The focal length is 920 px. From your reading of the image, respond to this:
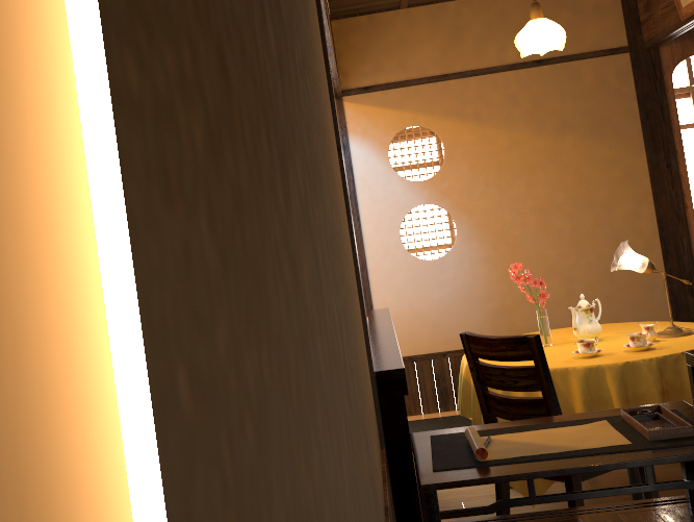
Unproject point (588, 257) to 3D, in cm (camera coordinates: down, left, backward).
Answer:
(-3, -177, -698)

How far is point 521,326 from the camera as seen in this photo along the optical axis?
7012mm

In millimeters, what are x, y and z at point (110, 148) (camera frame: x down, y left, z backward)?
(-395, 834, -3191)

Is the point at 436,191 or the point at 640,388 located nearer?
the point at 640,388

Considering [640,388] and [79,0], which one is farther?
[640,388]

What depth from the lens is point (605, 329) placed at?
211 inches

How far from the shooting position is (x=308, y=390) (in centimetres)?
69

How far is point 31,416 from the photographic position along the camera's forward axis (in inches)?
12.6

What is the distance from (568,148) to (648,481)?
471cm

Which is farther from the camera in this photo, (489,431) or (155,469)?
(155,469)

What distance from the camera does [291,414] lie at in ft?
1.83

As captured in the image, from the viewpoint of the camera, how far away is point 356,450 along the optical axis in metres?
1.33

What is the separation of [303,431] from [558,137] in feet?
21.7

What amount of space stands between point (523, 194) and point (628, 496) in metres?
2.81

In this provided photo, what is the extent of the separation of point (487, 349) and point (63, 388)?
3.61 m

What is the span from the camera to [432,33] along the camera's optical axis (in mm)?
6926

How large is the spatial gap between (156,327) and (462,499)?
16.0 feet

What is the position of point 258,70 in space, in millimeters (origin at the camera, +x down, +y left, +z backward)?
(-136, 63, -648)

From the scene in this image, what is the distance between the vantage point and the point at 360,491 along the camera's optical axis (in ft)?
4.20

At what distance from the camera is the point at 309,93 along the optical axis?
1.47 m

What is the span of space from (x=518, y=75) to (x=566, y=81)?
1.15ft

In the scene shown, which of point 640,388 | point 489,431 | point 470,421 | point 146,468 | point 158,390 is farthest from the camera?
point 470,421

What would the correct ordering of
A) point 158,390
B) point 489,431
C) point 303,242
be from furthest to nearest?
point 489,431, point 303,242, point 158,390
